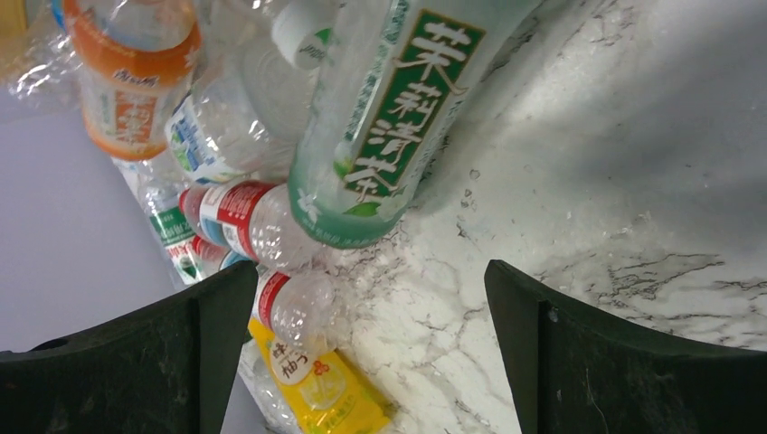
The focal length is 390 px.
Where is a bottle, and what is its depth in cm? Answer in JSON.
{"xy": [413, 47], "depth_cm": 12.0}
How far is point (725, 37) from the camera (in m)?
0.114
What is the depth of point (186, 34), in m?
0.214
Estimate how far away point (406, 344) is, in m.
0.305
